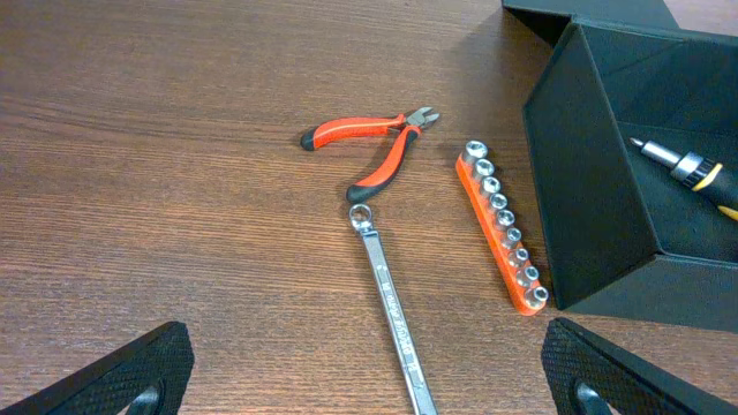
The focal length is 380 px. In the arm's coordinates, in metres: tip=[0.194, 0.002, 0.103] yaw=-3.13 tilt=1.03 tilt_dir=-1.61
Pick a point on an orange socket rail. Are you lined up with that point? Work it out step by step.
Orange socket rail: at (480, 202)
Spot straight below the gripper: (346, 395)
Gap right in the image ≈ 0.085 m
Gap up in the image ≈ 0.119 m
Image right, in the arm's axes = (cos(yaw), sin(yaw)) = (cos(-3.13), sin(-3.13)) = (-1.000, -0.012)
Image up, in the arm's axes = (-sin(yaw), cos(yaw)) = (0.012, -1.000)
Move = gap right * image right + gap up * image up = 0.085 * (-1.000, -0.012) + 0.119 * (0.012, -1.000) = (-0.084, -0.120) m
Target = tip + move = (0.194, 0.002) + (-0.084, -0.120) = (0.110, -0.118) m
Length of the move = sqrt((-0.084)^2 + (-0.120)^2) = 0.146 m
Lined up (within 0.02 m)? 0.146 >= 0.02, so no
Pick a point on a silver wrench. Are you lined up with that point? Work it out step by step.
Silver wrench: at (360, 212)
Spot straight below the gripper: (346, 395)
Gap right in the image ≈ 0.004 m
Gap up in the image ≈ 0.110 m
Image right, in the arm's axes = (cos(yaw), sin(yaw)) = (cos(-3.13), sin(-3.13)) = (-1.000, -0.012)
Image up, in the arm's axes = (-sin(yaw), cos(yaw)) = (0.012, -1.000)
Move = gap right * image right + gap up * image up = 0.004 * (-1.000, -0.012) + 0.110 * (0.012, -1.000) = (-0.003, -0.110) m
Target = tip + move = (0.194, 0.002) + (-0.003, -0.110) = (0.191, -0.108) m
Length of the move = sqrt((-0.003)^2 + (-0.110)^2) = 0.110 m
Lined up (within 0.02 m)? 0.110 >= 0.02, so no
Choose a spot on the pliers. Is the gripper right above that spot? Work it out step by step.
Pliers: at (413, 121)
Spot straight below the gripper: (346, 395)
Gap right in the image ≈ 0.043 m
Gap up in the image ≈ 0.192 m
Image right, in the arm's axes = (cos(yaw), sin(yaw)) = (cos(-3.13), sin(-3.13)) = (-1.000, -0.012)
Image up, in the arm's axes = (-sin(yaw), cos(yaw)) = (0.012, -1.000)
Move = gap right * image right + gap up * image up = 0.043 * (-1.000, -0.012) + 0.192 * (0.012, -1.000) = (-0.041, -0.193) m
Target = tip + move = (0.194, 0.002) + (-0.041, -0.193) = (0.153, -0.191) m
Length of the move = sqrt((-0.041)^2 + (-0.193)^2) = 0.197 m
Lined up (within 0.02 m)? 0.197 >= 0.02, so no
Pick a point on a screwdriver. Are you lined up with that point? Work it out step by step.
Screwdriver: at (700, 173)
Spot straight below the gripper: (346, 395)
Gap right in the image ≈ 0.254 m
Gap up in the image ≈ 0.149 m
Image right, in the arm's axes = (cos(yaw), sin(yaw)) = (cos(-3.13), sin(-3.13)) = (-1.000, -0.012)
Image up, in the arm's axes = (-sin(yaw), cos(yaw)) = (0.012, -1.000)
Move = gap right * image right + gap up * image up = 0.254 * (-1.000, -0.012) + 0.149 * (0.012, -1.000) = (-0.252, -0.152) m
Target = tip + move = (0.194, 0.002) + (-0.252, -0.152) = (-0.058, -0.150) m
Length of the move = sqrt((-0.252)^2 + (-0.152)^2) = 0.294 m
Lined up (within 0.02 m)? 0.294 >= 0.02, so no
